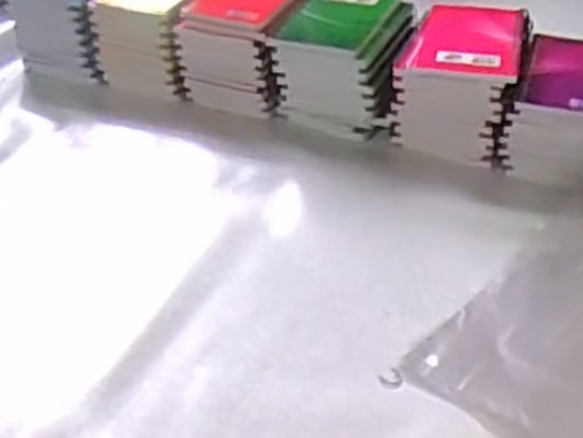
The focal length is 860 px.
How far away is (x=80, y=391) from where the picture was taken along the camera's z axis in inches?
20.50

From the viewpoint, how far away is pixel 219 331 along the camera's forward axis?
56.6 centimetres

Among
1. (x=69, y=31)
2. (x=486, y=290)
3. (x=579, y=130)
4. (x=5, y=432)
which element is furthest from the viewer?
(x=69, y=31)

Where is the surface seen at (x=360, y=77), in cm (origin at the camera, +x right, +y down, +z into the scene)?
(5.6, -11.6, 70.9)

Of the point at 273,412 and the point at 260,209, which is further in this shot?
the point at 260,209

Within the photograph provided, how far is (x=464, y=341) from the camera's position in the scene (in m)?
0.560

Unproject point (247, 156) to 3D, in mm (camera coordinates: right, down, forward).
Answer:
(-38, -54, 747)

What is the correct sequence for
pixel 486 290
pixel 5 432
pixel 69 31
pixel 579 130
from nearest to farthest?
pixel 5 432 → pixel 486 290 → pixel 579 130 → pixel 69 31

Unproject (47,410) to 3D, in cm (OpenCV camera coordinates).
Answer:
(-14.6, 11.5, 50.5)

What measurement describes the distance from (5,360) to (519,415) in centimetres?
32.0

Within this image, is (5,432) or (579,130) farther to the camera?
(579,130)

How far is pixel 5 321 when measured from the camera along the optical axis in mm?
570

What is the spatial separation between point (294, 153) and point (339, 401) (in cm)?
28.0

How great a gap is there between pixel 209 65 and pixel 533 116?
0.289 meters

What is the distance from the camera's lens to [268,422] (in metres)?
0.506

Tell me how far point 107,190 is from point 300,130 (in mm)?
179

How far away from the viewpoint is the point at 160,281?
2.027 ft

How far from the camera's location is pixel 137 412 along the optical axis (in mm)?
508

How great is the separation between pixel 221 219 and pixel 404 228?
145 mm

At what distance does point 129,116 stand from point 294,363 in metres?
0.346

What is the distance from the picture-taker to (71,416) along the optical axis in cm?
50.3

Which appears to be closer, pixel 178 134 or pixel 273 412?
pixel 273 412

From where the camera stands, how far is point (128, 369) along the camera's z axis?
0.539 meters
